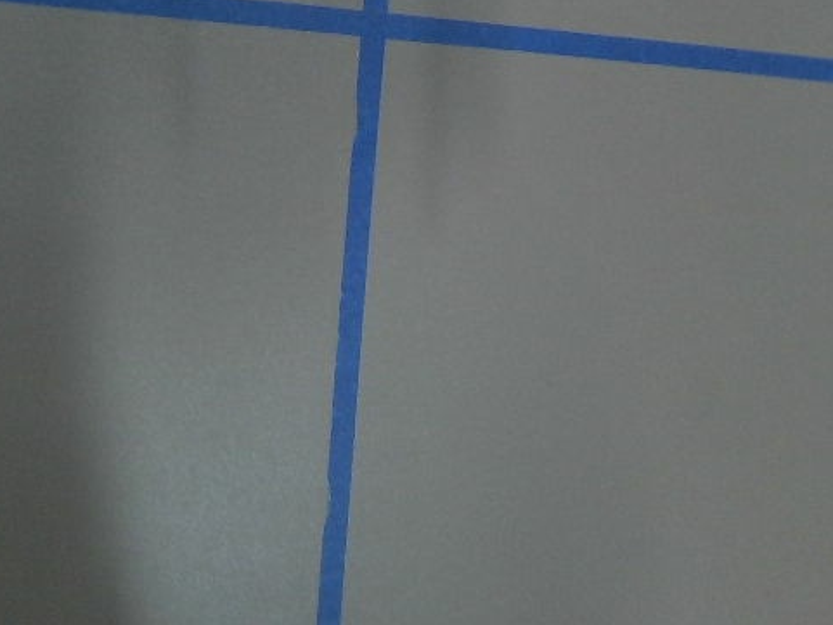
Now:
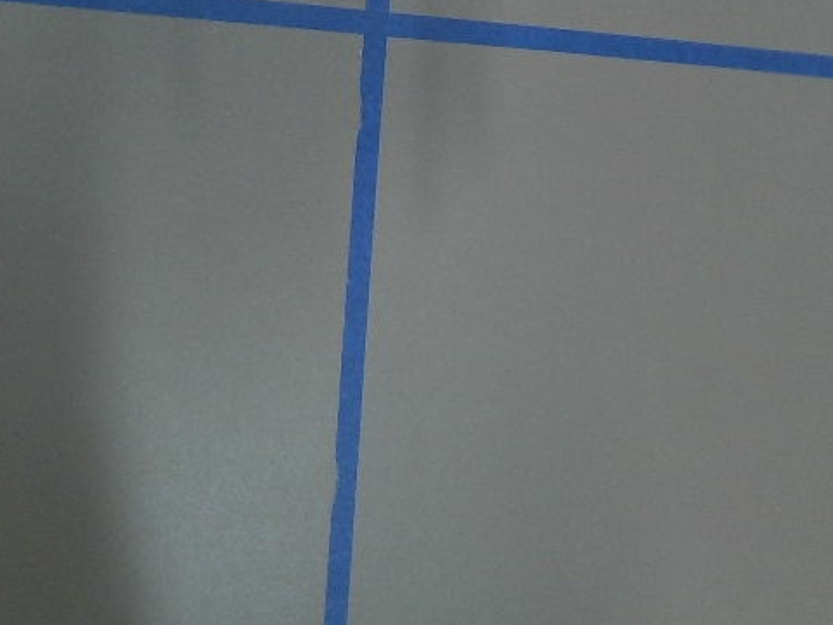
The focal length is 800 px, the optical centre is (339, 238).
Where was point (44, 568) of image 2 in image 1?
[24, 591]
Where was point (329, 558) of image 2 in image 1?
[321, 579]
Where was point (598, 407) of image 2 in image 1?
[599, 425]
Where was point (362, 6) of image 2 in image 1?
[359, 6]
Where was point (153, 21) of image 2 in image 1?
[137, 21]
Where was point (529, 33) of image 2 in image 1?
[534, 36]
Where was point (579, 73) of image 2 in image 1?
[585, 78]
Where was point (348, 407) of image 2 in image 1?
[342, 425]
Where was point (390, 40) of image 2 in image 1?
[388, 42]
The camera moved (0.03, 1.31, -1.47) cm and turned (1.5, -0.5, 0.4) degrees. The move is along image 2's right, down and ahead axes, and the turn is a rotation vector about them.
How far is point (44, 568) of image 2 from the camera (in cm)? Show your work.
Same point in image 1: (24, 591)
Lens distortion: small
Without the rotation = (24, 591) rotated by (-1.5, 0.5, -0.4) degrees = (31, 617)
Shift in y = 617 − 568 = 49 px
Pixels from centre = 617 − 238 = 379 px
Depth = (focal length × move down − pixels from centre × move ahead) ÷ shift = (800 × 1.31 − 379 × (-1.47)) ÷ 49 = (1048 − (-557.13)) ÷ 49 = 1605.13 ÷ 49 = 32.8 cm
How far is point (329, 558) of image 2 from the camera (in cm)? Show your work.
Same point in image 1: (321, 579)
Lens distortion: small
Without the rotation = (321, 579) rotated by (-1.5, 0.5, -0.4) degrees = (330, 604)
Shift in y = 604 − 558 = 46 px
Pixels from centre = 604 − 238 = 366 px
Depth = (focal length × move down − pixels from centre × move ahead) ÷ shift = (800 × 1.31 − 366 × (-1.47)) ÷ 46 = (1048 − (-538.02)) ÷ 46 = 1586.02 ÷ 46 = 34.5 cm
